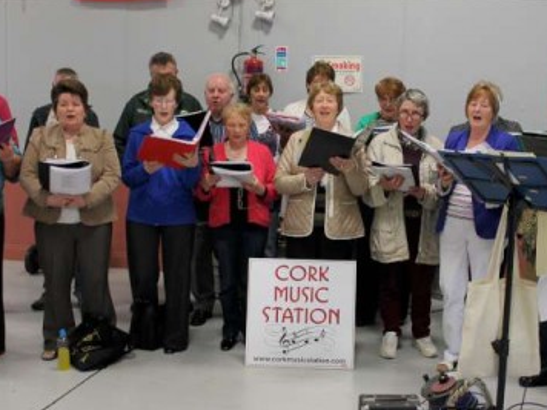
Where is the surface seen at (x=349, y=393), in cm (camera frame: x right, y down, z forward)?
(39, 96, 387)

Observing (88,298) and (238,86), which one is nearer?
(88,298)

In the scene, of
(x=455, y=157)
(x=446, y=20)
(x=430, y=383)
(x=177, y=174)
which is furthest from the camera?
(x=446, y=20)

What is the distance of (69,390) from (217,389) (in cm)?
73

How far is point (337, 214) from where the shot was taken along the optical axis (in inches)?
171

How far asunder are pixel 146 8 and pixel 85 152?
2.71 meters

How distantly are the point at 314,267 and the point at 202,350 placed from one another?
90 centimetres

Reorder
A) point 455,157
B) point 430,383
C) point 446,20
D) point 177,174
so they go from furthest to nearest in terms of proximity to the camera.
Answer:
point 446,20 > point 177,174 > point 430,383 > point 455,157

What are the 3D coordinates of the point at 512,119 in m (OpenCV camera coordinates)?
(1.96, -0.71, 6.11)

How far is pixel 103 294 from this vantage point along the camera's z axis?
4487mm

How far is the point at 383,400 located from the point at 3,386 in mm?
2030

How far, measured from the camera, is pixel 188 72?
261 inches

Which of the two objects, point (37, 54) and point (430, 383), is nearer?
point (430, 383)

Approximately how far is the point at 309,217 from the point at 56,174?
138 centimetres

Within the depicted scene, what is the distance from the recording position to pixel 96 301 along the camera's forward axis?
446cm

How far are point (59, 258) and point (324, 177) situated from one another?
5.15ft

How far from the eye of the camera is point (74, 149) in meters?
4.32

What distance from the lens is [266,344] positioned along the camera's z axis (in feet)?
14.0

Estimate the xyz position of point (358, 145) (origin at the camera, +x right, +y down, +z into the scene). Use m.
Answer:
(0.46, -0.32, 4.08)

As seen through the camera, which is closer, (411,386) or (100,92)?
(411,386)

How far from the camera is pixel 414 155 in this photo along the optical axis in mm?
4344

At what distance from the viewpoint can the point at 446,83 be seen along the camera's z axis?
6198 mm

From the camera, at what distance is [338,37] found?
6318 millimetres
